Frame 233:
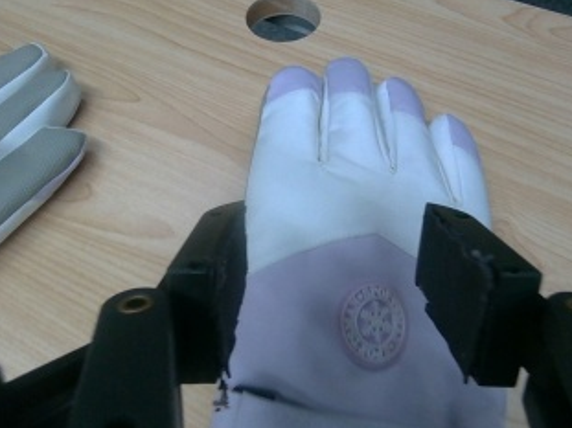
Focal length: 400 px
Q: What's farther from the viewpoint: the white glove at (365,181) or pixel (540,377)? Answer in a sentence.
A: Of the white glove at (365,181) and pixel (540,377), the one farther from the camera is the white glove at (365,181).
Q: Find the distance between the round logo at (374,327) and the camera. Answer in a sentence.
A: Along the camera's viewing axis, the round logo at (374,327) is 13.9 cm out.
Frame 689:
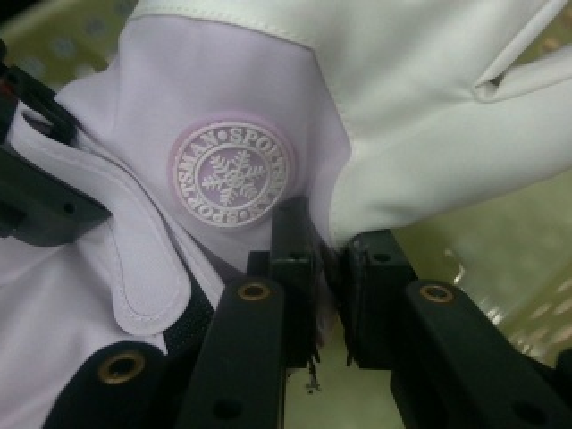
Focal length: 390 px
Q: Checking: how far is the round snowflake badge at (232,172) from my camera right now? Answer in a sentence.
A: The camera sees the round snowflake badge at (232,172) at a depth of 8.9 cm.
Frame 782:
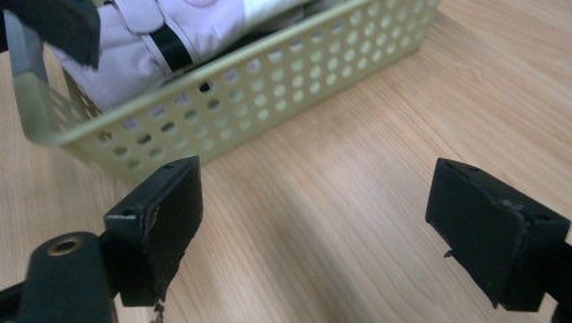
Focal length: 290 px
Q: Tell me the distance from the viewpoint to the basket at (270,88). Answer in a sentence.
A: The camera's distance to the basket at (270,88) comes out to 19.1 cm.
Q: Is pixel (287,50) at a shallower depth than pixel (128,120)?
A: no
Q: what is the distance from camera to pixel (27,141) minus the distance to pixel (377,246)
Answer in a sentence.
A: The camera's distance to pixel (27,141) is greater than its distance to pixel (377,246) by 6.2 cm.
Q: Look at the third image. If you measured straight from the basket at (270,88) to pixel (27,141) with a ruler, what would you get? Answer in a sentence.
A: The 3D distance between the basket at (270,88) and pixel (27,141) comes to 21.2 cm.
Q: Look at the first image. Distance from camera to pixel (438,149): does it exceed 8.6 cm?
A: yes
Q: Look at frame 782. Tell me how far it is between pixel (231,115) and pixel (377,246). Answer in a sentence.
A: A string stretched from pixel (231,115) to pixel (377,246) would measure 12.4 cm.
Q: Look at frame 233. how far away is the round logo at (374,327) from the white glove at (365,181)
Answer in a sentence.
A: Measured in 3D, the distance from the white glove at (365,181) to the round logo at (374,327) is 5.8 cm.
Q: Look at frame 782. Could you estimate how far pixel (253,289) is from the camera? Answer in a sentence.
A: Pixel (253,289) appears at a camera distance of 17.2 cm.
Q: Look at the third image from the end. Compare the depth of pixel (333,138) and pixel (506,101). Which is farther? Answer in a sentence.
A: For pixel (333,138) versus pixel (506,101), the deeper object is pixel (506,101).
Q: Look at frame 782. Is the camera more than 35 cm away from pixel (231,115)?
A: no
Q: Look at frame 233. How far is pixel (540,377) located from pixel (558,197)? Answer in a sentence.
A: The actual distance between pixel (540,377) and pixel (558,197) is close to 16.8 cm.
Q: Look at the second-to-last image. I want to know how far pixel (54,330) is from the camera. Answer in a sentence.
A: Measured from the camera, pixel (54,330) is 9.1 cm away.
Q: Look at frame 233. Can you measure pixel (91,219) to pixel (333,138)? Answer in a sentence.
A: distance from pixel (91,219) to pixel (333,138) is roughly 12.6 cm
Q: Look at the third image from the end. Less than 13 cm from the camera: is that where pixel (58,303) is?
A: no
